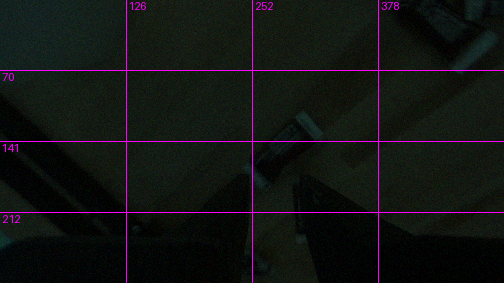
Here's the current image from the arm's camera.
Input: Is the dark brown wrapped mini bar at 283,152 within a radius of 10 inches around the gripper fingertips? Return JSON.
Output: {"answer": true}
